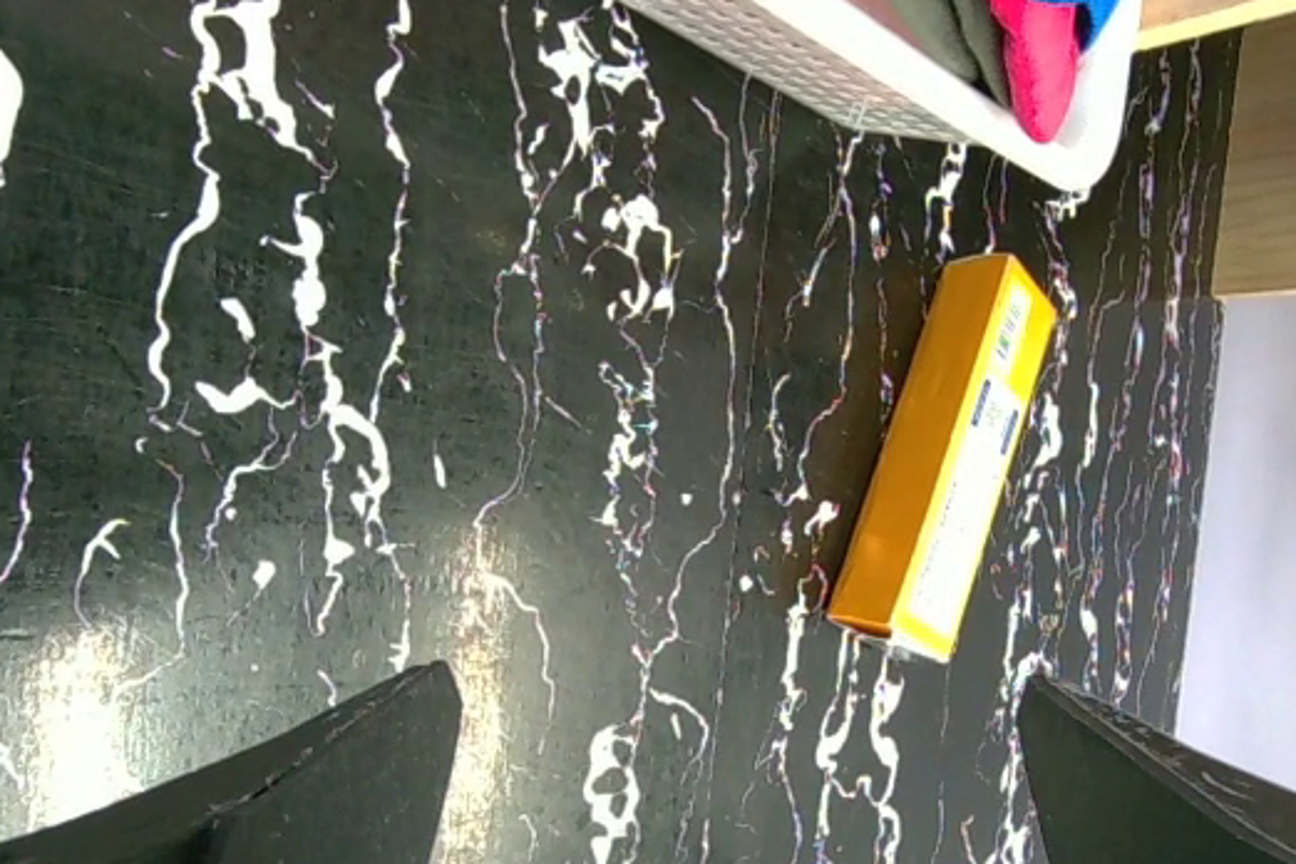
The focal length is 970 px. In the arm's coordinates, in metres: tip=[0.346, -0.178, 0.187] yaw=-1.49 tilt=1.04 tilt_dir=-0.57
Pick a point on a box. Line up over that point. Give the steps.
Box: pixel (919, 537)
Going straight down, the gripper lands at: (292, 587)
Offset right in the image ≈ 0.245 m
Offset up in the image ≈ 0.006 m
Image right, in the arm's axes = (cos(yaw), sin(yaw)) = (cos(-1.49), sin(-1.49)) = (0.081, -0.997)
Image up, in the arm's axes = (-sin(yaw), cos(yaw)) = (0.997, 0.081)
Move = offset right · image right + offset up · image up = 0.245 · (0.081, -0.997) + 0.006 · (0.997, 0.081) = (0.026, -0.244) m
New position = tip + move = (0.346, -0.178) + (0.026, -0.244) = (0.372, -0.422) m
Distance to move = √(0.026² + (-0.244)²) = 0.245 m
Lined up before moving (within 0.02 m)? 0.245 ≥ 0.02, so no
